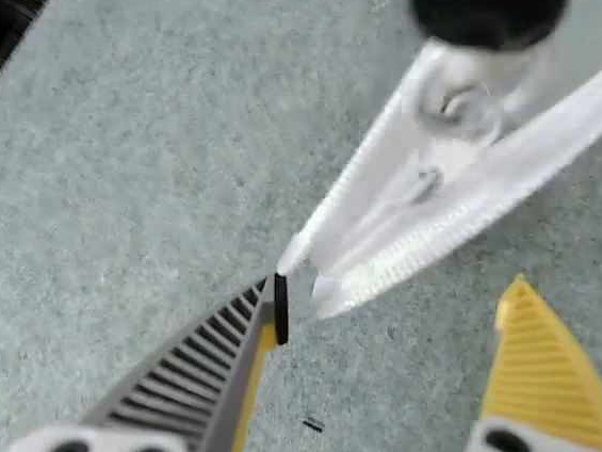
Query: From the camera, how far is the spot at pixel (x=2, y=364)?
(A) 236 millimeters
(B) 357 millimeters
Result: (B) 357 millimeters
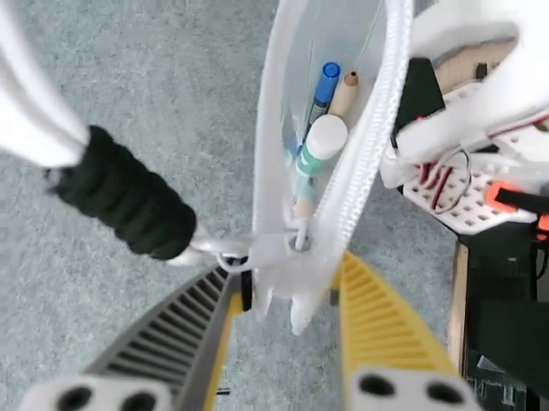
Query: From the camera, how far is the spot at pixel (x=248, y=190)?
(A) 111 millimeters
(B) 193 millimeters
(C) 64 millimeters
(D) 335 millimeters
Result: (D) 335 millimeters
